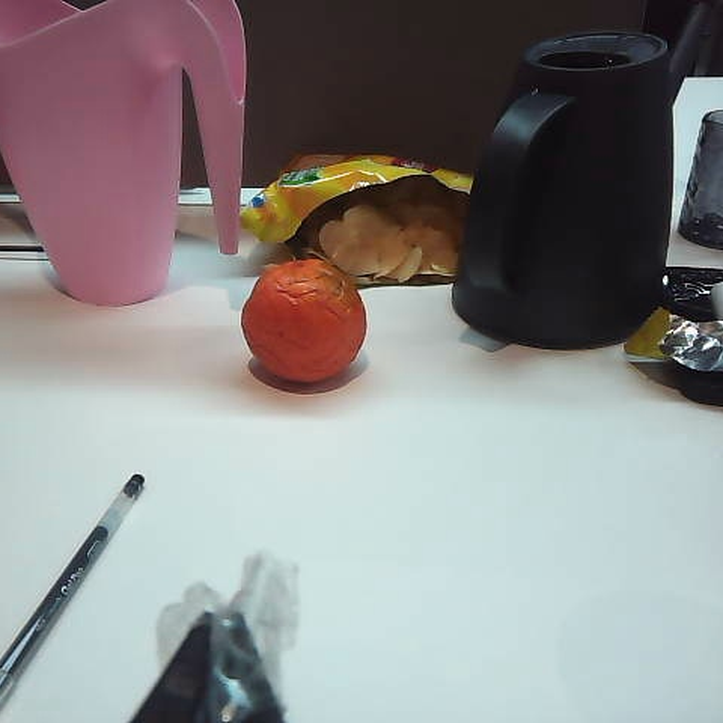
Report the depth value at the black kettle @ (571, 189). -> 395 mm
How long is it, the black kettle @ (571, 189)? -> 196 mm
